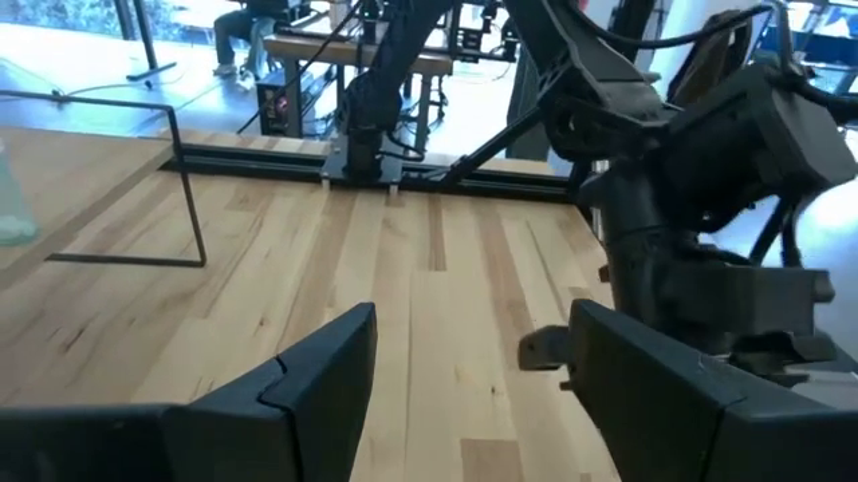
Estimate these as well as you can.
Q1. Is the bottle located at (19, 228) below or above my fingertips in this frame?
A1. above

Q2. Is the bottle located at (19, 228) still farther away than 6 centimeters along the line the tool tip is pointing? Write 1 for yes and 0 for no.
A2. 1

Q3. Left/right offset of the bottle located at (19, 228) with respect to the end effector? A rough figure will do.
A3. 0.26 meters to the left

